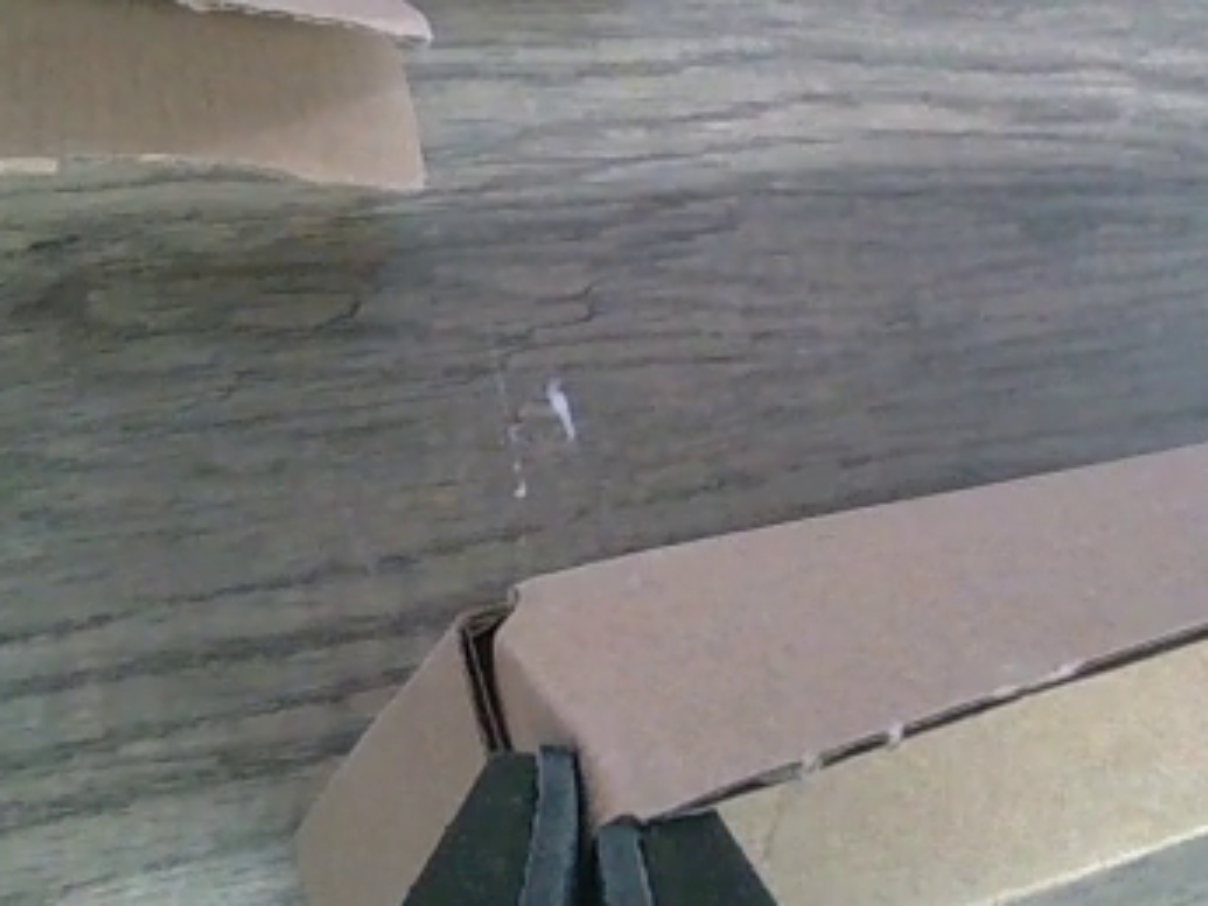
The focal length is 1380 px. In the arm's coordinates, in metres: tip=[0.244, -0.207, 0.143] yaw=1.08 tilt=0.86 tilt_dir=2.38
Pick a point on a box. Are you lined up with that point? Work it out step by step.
Box: at (957, 704)
Where the gripper would land if lowered vertically: (343, 867)
Offset right in the image ≈ 0.025 m
Offset up in the image ≈ 0.008 m
Image right, in the arm's axes = (cos(yaw), sin(yaw)) = (cos(1.08), sin(1.08)) = (0.471, 0.882)
Image up, in the arm's axes = (-sin(yaw), cos(yaw)) = (-0.882, 0.471)
Move = offset right × image right + offset up × image up = 0.025 × (0.471, 0.882) + 0.008 × (-0.882, 0.471) = (0.005, 0.026) m
Goal = tip + move = (0.244, -0.207) + (0.005, 0.026) = (0.249, -0.181) m
Length of the move = √(0.005² + 0.026²) = 0.026 m
Lined up (within 0.02 m)? 0.026 ≥ 0.02, so no
